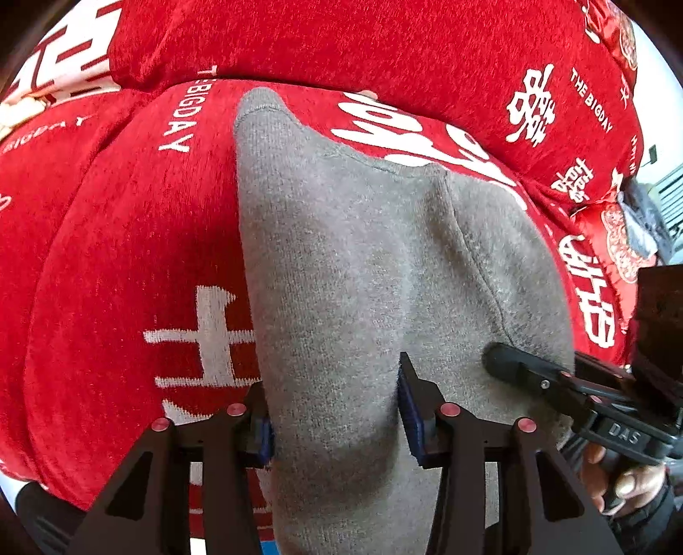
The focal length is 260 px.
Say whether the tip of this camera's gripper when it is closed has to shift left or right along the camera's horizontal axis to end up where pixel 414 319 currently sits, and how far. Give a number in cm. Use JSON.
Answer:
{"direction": "right", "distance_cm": 3.5}

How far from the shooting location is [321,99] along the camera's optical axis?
0.915 feet

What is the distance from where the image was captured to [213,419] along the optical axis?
0.068m

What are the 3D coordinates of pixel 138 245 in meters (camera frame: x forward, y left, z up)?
(0.123, 0.123, 0.027)

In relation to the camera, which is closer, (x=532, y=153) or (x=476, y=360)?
(x=476, y=360)

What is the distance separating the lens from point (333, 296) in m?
0.090

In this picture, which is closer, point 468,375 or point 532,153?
point 468,375

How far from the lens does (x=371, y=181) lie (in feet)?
0.489

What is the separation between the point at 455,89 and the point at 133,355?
0.485 meters

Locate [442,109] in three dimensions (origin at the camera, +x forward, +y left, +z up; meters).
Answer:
(0.337, -0.164, 0.296)

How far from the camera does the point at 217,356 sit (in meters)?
0.120

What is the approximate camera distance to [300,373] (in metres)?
0.079

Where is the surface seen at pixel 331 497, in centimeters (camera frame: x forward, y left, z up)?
(6.9, 0.4, -7.0)

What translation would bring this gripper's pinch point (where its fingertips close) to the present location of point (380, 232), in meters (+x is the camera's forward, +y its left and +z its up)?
(0.000, -0.019, 0.063)

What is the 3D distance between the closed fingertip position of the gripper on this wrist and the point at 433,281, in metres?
0.062

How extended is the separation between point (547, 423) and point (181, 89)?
502mm

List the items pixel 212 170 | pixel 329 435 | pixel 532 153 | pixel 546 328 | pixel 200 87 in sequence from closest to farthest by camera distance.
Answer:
1. pixel 329 435
2. pixel 546 328
3. pixel 212 170
4. pixel 200 87
5. pixel 532 153

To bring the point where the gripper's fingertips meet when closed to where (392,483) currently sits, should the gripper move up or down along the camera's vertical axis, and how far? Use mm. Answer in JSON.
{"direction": "down", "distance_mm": 43}

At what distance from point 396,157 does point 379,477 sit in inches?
10.82

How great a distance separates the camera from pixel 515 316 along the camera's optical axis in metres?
0.131

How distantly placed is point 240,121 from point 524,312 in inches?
7.47

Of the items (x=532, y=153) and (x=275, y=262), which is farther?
(x=532, y=153)

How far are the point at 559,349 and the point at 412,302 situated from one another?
98mm

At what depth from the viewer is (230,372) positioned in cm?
12.0

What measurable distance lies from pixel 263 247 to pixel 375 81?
14.04 inches

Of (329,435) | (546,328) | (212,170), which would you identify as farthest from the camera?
(212,170)

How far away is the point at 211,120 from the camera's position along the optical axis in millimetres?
196
